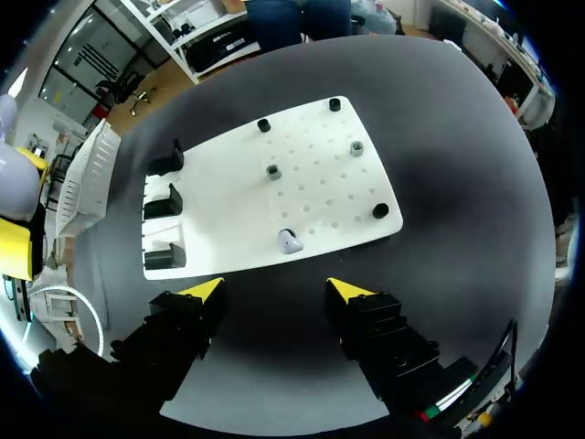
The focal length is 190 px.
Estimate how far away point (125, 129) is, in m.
1.815
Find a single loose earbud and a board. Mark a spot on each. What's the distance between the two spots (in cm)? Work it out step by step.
Single loose earbud: pixel (289, 242), depth ≈ 13.1 cm
Board: pixel (312, 183), depth ≈ 16.9 cm
Difference across the image ≈ 5.1 cm
Depth difference = 16.9 − 13.1 = 3.8 cm
Distance = √(difference across the image² + depth difference²) = √(5.1² + 3.8²) = 6.4 cm
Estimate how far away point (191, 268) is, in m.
0.181
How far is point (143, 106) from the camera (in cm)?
182.6
